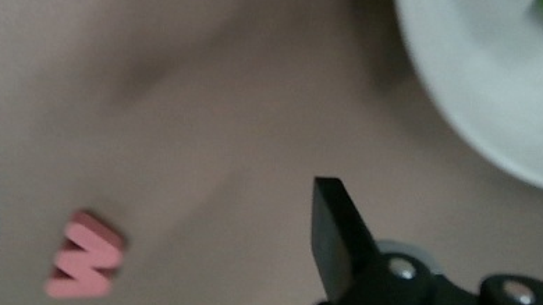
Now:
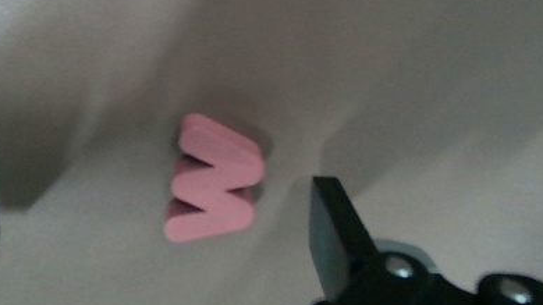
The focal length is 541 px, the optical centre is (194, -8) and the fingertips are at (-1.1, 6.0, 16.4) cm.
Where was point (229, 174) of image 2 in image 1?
[96, 258]
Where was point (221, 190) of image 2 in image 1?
[90, 267]
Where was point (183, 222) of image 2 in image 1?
[60, 285]
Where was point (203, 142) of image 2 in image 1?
[82, 234]
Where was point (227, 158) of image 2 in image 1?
[97, 247]
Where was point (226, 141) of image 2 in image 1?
[97, 236]
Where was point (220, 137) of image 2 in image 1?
[94, 232]
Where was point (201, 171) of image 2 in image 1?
[77, 253]
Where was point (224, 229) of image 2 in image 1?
[89, 294]
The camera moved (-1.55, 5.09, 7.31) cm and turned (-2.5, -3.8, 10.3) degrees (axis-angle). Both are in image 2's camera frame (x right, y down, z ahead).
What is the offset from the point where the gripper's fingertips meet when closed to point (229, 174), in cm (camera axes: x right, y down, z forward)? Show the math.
In image 1: (96, 258)
Lens distortion: small
Corrected for the turn = (96, 258) rotated by (2.5, 3.8, -10.3) degrees = (180, 237)
Parallax in y = 237 - 174 = 63 px
Pixels from centre = 237 - (-8) = 245 px
Depth = (focal length * move down - pixels from centre * move ahead) / parallax = (541 * 5.09 - 245 * 7.31) / 63 = (2753.69 - 1790.95) / 63 = 962.74 / 63 = 15.3 cm
Right of the camera = (x - centre x) * depth / focal length = (229 - 194) * 15.3 / 541 = 1.0 cm
Down from the camera = (y - centre y) * depth / focal length = (174 - (-8)) * 15.3 / 541 = 5.1 cm
From the fingertips = (right, down, depth) - fingertips = (1.0, 5.1, 15.3) - (-1.1, 6.0, 16.4) = (2.1, -0.9, -1.1) cm
Between the fingers? maybe
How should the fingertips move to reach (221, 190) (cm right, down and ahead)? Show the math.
In image 1: (90, 267)
Lens distortion: small
Corrected for the turn = (90, 267) rotated by (2.5, 3.8, -10.3) degrees = (175, 247)
Parallax in y = 247 - 190 = 57 px
Pixels from centre = 247 - (-8) = 255 px
Depth = (focal length * move down - pixels from centre * move ahead) / parallax = (541 * 5.09 - 255 * 7.31) / 57 = (2753.69 - 1864.05) / 57 = 889.64 / 57 = 15.6 cm
Right of the camera = (x - centre x) * depth / focal length = (221 - 194) * 15.6 / 541 = 0.8 cm
Down from the camera = (y - centre y) * depth / focal length = (190 - (-8)) * 15.6 / 541 = 5.7 cm
From the fingertips = (right, down, depth) - fingertips = (0.8, 5.7, 15.6) - (-1.1, 6.0, 16.4) = (1.9, -0.3, -0.8) cm
Between the fingers? yes
